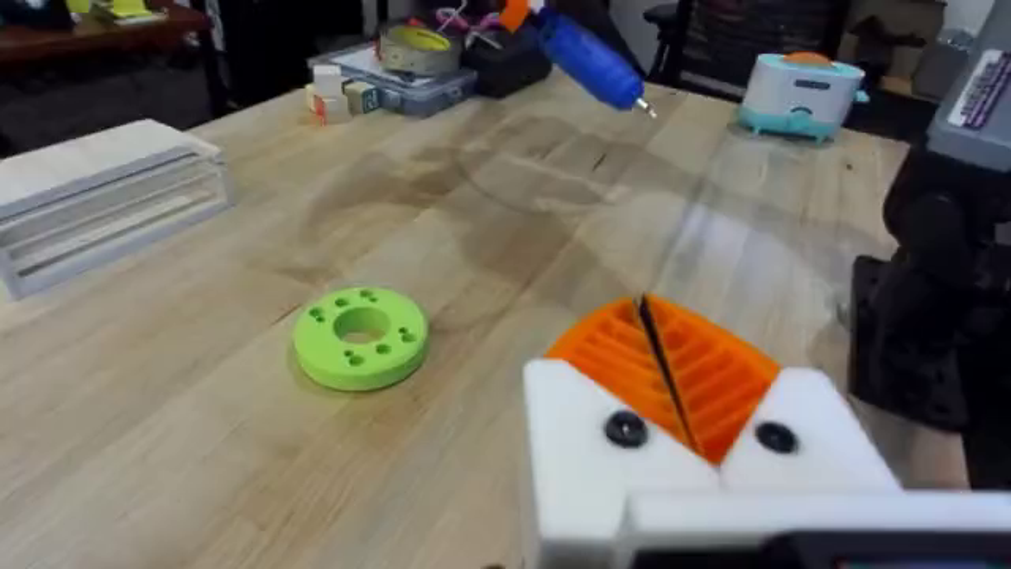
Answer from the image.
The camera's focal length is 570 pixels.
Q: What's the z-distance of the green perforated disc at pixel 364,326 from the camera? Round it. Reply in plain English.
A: The distance from the camera to the green perforated disc at pixel 364,326 is 0.41 metres.
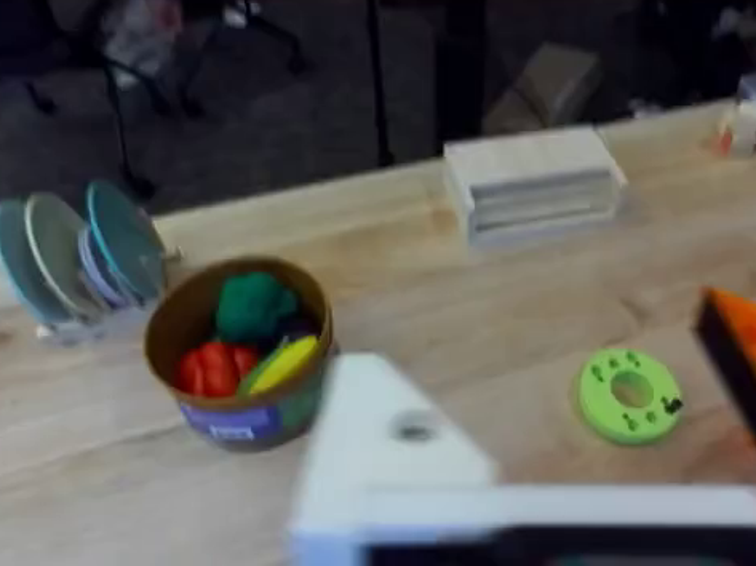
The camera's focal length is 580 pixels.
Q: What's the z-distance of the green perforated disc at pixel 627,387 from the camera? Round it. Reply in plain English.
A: The distance from the camera to the green perforated disc at pixel 627,387 is 0.53 metres.
